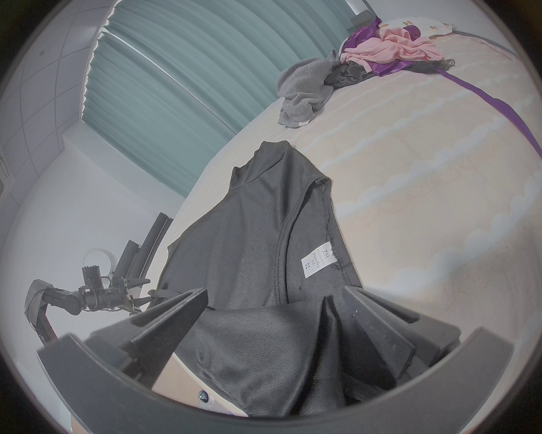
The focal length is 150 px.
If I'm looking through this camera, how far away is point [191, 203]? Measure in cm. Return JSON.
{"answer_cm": 74.5}
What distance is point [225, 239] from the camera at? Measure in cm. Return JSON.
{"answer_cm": 24.7}
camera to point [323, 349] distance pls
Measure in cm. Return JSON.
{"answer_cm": 7.3}
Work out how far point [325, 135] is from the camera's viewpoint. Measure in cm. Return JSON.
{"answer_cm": 21.9}
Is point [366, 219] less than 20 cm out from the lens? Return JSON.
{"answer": true}
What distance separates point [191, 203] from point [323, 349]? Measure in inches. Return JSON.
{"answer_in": 32.7}
